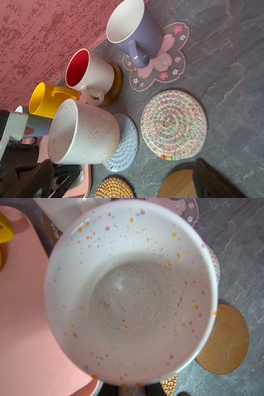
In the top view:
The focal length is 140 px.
Prompt: distance gripper fingertips→the speckled white cup @ (82, 132)? Roughly is fine.
Response: Approx. 11 centimeters

Prompt: Which one is less far from the gripper tips: the amber disc @ (114, 90) or the grey crochet coaster @ (125, 145)?
Response: The grey crochet coaster

Prompt: Does reaching the red-inside cup @ (90, 75) mean moving the hand left or right?
Response: Left

Prompt: What's the forward offset of the red-inside cup @ (90, 75) from the fingertips along the tool axis? Roughly is fine.
Response: Approx. 20 centimeters

